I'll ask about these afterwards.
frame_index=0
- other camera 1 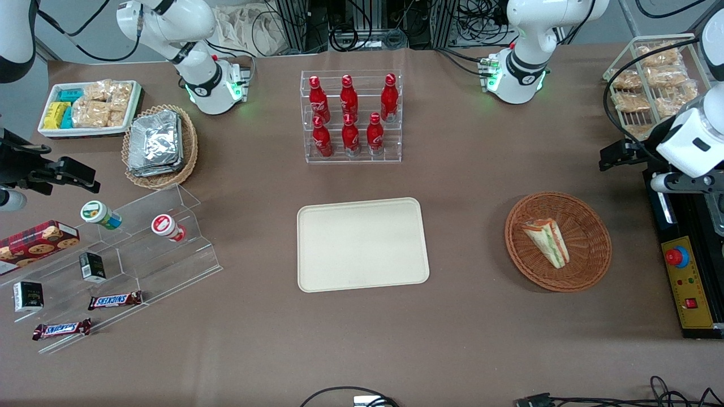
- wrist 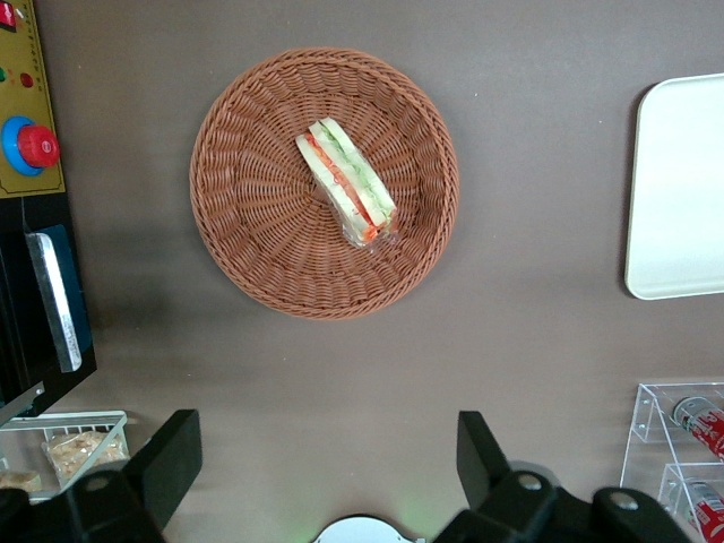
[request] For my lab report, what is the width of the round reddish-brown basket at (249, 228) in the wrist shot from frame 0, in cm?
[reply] 29.0 cm.
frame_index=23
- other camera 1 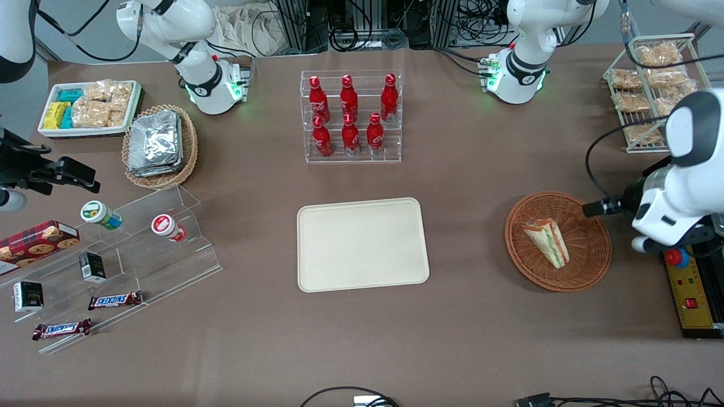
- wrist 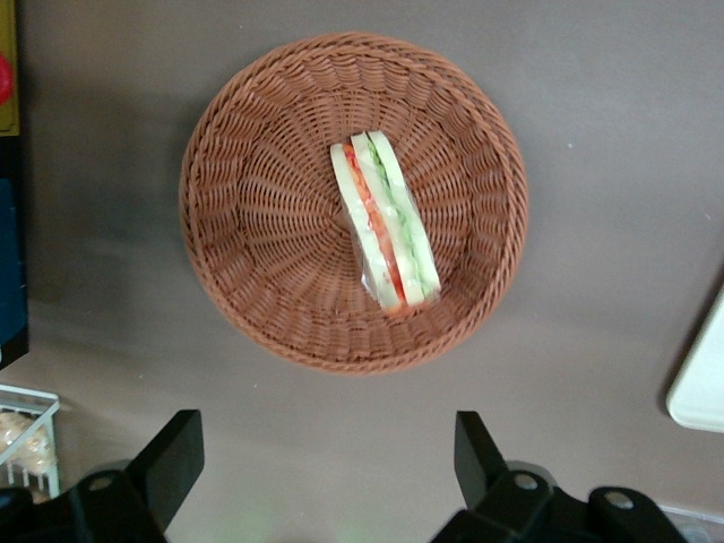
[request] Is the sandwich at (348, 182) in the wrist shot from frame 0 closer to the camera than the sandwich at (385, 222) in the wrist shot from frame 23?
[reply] No.
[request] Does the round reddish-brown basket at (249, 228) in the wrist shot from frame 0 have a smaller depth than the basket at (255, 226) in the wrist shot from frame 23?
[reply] No.
